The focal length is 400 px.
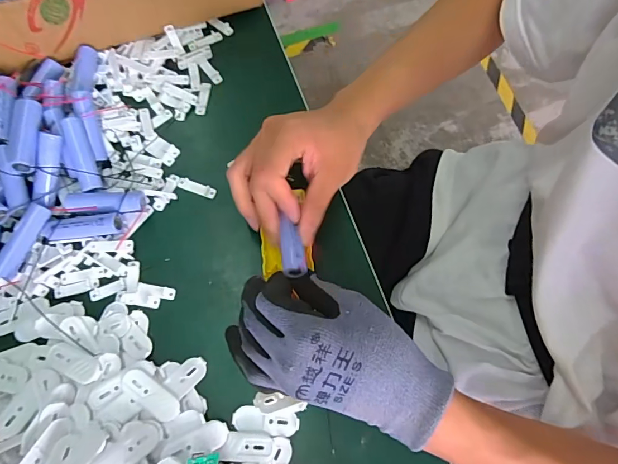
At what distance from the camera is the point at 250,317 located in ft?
0.92

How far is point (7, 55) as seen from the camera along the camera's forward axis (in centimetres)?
36.3

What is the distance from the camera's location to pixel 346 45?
54.53 inches

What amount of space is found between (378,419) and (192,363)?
0.490 ft

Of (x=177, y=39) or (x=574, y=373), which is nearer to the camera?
(x=574, y=373)

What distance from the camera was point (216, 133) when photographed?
392mm

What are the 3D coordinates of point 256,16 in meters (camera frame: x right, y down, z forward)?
(-0.058, -0.234, 0.434)

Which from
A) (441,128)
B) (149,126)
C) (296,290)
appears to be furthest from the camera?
(441,128)

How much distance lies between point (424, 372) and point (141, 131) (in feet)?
1.07

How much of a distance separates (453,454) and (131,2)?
1.507ft

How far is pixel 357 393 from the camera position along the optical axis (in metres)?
0.26

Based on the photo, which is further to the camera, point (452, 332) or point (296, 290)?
point (452, 332)

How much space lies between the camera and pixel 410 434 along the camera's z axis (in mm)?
261

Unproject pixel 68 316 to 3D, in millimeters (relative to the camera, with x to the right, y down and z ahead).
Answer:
(-197, 69, 317)

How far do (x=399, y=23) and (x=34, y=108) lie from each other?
1.35m

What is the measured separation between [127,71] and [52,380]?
29.5 centimetres

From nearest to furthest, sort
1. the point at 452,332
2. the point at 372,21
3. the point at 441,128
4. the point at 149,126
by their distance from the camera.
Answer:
the point at 149,126, the point at 452,332, the point at 441,128, the point at 372,21

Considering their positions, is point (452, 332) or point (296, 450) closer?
point (296, 450)

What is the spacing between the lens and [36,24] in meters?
0.35

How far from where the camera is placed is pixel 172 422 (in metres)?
0.29

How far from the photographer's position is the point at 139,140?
0.38m

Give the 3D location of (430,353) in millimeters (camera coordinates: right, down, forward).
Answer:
(129, 130, 439)

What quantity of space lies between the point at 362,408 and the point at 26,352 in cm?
26.3
